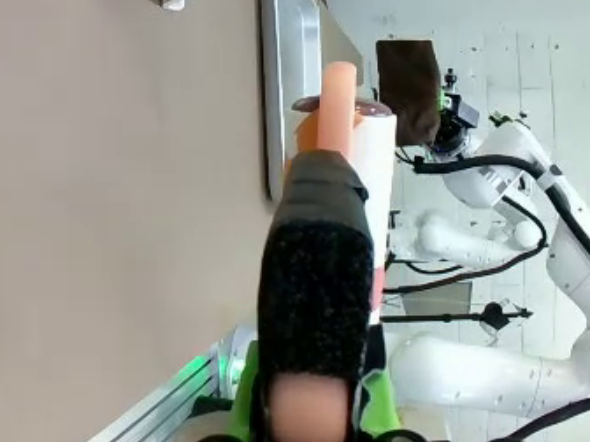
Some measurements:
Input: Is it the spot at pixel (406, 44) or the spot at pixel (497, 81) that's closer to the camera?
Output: The nearer to the camera, of the spot at pixel (406, 44) and the spot at pixel (497, 81), is the spot at pixel (406, 44).
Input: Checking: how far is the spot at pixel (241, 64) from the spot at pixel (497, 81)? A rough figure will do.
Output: A straight line from the spot at pixel (241, 64) to the spot at pixel (497, 81) would be 350 centimetres long.
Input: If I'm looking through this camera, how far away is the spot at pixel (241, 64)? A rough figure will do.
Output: The photo places the spot at pixel (241, 64) at a depth of 75 centimetres.
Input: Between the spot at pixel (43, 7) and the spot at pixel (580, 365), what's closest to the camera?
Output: Comparing the spot at pixel (43, 7) and the spot at pixel (580, 365), the smaller distance from the camera belongs to the spot at pixel (43, 7).
